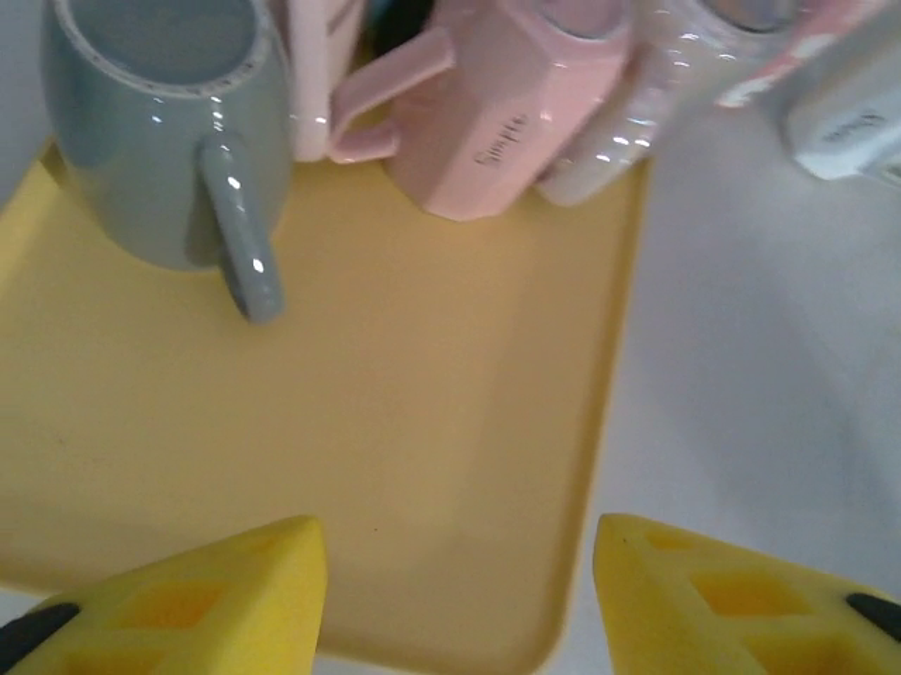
Q1. Which is nearer to the fingertips of the gripper, the faceted pink mug at (493, 134) or the upright grey mug at (155, 134)? Use a full sentence.
A1. Of the faceted pink mug at (493, 134) and the upright grey mug at (155, 134), the one the claw is nearest to is the upright grey mug.

Q2. How far up or down in the gripper frame must the TCP shift to be aligned with the pale speckled mug at (634, 99)? Use millimetres. A rough figure will do. Use a full sentence.
A2. Measured in the wrist cam image, the pale speckled mug at (634, 99)'s vertical distance from the end effector's aim line is 62 millimeters up.

Q3. After going 100 millimeters forward, am I still short of the pale speckled mug at (634, 99)?
A3. yep

Q4. Would you say the pale speckled mug at (634, 99) is left or right of the gripper? Use a full sentence.
A4. Compared with the jaws, the pale speckled mug at (634, 99) is off to the right.

